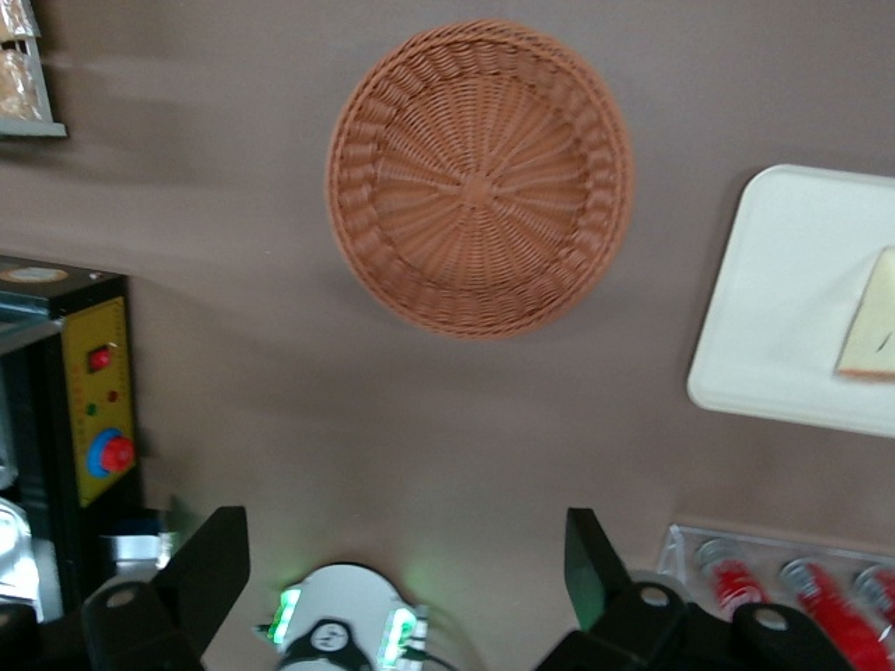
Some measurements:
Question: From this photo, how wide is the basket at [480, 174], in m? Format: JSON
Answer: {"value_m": 0.289}

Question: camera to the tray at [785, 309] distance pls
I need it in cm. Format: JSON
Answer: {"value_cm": 57.8}

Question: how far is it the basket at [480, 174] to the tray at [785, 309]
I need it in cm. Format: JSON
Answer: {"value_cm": 35.6}

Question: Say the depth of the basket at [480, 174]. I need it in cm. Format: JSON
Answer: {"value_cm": 55.2}

